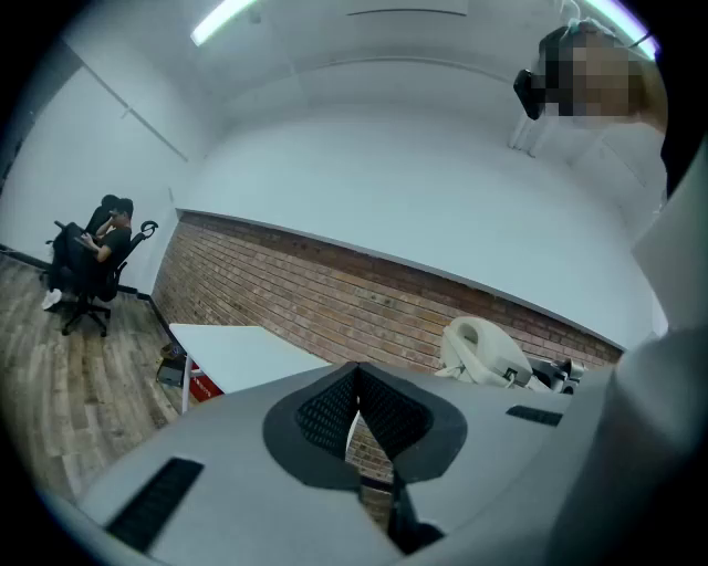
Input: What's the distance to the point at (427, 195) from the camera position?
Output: It's about 82.3 centimetres away.
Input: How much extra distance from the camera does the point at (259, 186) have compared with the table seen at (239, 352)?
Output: Close to 55.7 centimetres.
